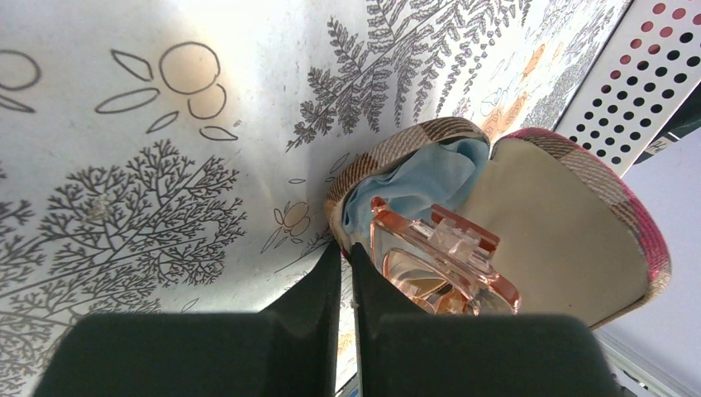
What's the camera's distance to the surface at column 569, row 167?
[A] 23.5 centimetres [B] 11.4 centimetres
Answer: [B] 11.4 centimetres
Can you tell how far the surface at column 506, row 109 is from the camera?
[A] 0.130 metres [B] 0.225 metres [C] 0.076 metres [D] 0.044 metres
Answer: [B] 0.225 metres
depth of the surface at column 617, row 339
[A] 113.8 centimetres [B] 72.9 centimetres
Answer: [B] 72.9 centimetres
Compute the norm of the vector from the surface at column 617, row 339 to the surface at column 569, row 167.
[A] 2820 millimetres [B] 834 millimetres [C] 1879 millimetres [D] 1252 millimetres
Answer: [B] 834 millimetres
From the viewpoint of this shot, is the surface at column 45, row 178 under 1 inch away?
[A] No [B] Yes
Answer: [A] No
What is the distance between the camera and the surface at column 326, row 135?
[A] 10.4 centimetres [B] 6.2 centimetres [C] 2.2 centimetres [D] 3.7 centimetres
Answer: [A] 10.4 centimetres
